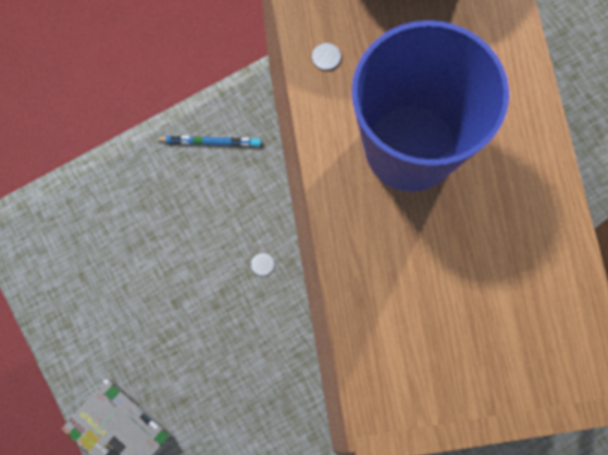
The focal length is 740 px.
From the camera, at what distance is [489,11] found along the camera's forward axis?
53.1 centimetres

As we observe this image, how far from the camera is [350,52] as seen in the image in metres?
0.523

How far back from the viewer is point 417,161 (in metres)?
0.414

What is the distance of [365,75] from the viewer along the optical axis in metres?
0.442

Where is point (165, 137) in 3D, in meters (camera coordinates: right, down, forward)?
(-0.158, -0.100, 0.840)

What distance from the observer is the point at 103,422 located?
0.728 metres

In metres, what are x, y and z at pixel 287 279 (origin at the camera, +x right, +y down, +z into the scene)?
(-0.019, 0.057, 0.799)

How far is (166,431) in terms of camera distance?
0.734 m

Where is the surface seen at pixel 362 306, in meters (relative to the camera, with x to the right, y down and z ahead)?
(0.037, 0.051, 0.471)

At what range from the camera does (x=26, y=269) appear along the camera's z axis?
80.4 centimetres

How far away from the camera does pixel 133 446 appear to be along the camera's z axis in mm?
721

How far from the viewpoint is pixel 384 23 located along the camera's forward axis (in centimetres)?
52.9
